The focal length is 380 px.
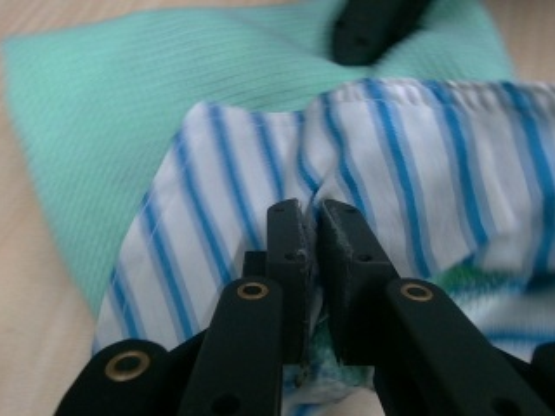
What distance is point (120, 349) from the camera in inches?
2.38

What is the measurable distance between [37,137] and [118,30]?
0.146 ft

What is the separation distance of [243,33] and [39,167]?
0.079 m

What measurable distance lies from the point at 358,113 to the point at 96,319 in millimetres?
93

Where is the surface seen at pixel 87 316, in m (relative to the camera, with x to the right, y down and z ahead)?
(-0.059, 0.034, 0.116)

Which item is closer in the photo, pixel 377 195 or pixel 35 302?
pixel 377 195

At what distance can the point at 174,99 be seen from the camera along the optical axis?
0.119 m

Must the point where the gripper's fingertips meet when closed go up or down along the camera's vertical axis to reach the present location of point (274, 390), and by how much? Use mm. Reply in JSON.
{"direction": "down", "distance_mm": 17}

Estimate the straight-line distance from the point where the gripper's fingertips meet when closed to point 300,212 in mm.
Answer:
20

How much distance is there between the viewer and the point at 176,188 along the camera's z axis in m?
0.103

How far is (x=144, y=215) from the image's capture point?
0.101 m

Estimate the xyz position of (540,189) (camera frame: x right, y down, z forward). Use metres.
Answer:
(0.067, -0.005, 0.095)

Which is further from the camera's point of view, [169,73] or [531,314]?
[169,73]

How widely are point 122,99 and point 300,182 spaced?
6.4cm

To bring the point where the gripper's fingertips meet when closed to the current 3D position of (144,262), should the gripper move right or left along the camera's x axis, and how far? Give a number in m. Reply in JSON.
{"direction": "left", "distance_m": 0.044}

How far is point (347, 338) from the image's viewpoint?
0.076 meters

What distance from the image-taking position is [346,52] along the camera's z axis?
4.86 inches

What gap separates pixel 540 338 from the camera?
9.6 centimetres

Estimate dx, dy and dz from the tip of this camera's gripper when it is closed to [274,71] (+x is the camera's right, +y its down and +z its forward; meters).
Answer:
(-0.011, -0.052, 0.010)

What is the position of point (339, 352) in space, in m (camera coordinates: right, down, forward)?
(0.013, 0.030, 0.078)

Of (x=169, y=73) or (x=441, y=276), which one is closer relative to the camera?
(x=441, y=276)

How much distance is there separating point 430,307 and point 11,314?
12.4cm

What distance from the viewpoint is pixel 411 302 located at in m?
0.066

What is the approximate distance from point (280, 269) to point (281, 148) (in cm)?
4.5

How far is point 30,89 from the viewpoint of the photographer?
4.87 inches
